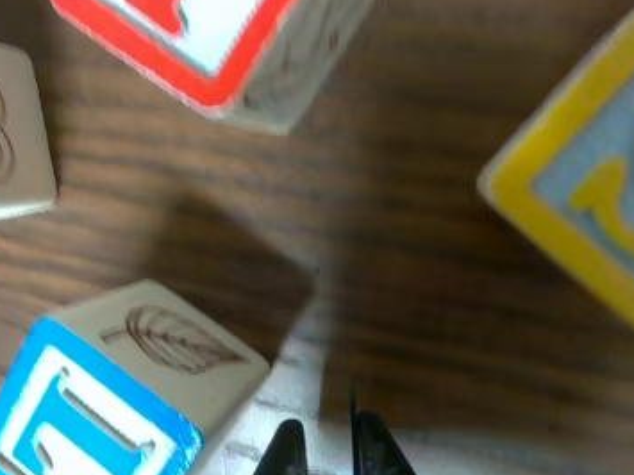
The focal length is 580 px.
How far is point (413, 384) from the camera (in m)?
0.10
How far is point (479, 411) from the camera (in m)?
0.10
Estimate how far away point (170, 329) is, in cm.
9.7
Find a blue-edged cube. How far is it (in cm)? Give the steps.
Pixel: (131, 381)
Edges: (22, 350), (190, 470)
Span in pixels = sqrt((190 - 22)**2 + (470 - 350)**2) = 206 px
Actual span ~ 3.0 cm
Distance from the camera = focal length * actual span / span in pixels = 580 * 3.0 / 206 = 8.4 cm
